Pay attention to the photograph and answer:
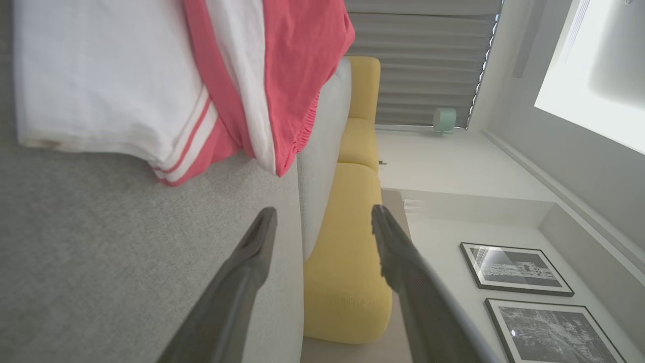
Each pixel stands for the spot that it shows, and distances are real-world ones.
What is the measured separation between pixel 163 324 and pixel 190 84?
137 millimetres

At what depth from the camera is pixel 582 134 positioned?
2027 mm

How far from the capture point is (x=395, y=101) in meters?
3.600

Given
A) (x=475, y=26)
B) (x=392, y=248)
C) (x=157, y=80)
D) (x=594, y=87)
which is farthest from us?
(x=475, y=26)

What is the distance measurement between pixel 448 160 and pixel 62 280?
9.850ft

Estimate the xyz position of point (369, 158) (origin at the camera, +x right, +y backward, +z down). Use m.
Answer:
(0.364, -1.899, -0.262)

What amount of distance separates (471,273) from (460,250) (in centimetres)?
22.2

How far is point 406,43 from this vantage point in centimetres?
319.2

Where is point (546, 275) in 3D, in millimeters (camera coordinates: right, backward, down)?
(1592, -1675, 589)

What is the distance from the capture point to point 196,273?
0.165 meters

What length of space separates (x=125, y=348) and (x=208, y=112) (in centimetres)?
13.0

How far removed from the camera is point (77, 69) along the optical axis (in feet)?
0.254

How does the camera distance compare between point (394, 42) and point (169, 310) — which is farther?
point (394, 42)

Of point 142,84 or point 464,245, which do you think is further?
point 464,245

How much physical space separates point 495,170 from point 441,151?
59.1cm

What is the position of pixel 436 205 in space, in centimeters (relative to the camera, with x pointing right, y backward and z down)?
(99.9, -215.5, 11.8)

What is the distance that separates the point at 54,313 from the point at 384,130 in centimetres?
365.0

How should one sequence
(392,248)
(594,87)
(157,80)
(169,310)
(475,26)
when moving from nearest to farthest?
(392,248) < (157,80) < (169,310) < (594,87) < (475,26)

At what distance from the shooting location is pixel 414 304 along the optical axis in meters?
0.067

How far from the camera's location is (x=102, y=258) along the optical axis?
0.344ft

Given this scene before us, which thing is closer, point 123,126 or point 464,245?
point 123,126

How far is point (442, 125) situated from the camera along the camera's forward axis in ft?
10.827

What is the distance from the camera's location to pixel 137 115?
9.6cm
